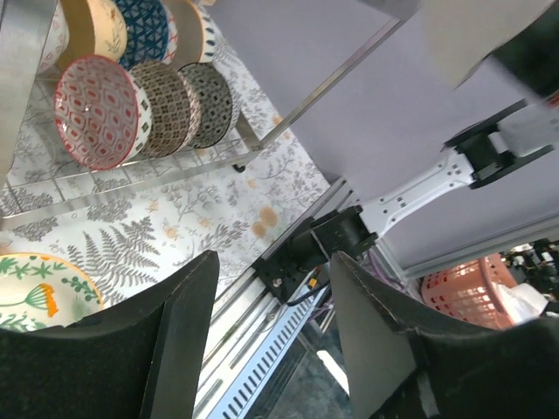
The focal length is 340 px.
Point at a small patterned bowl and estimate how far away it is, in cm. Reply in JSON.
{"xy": [96, 106], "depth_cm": 37.9}
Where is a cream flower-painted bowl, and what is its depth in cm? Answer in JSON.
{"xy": [45, 292], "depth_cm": 30.9}
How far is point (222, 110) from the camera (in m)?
0.45
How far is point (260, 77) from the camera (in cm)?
82.0
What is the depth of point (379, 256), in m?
0.81
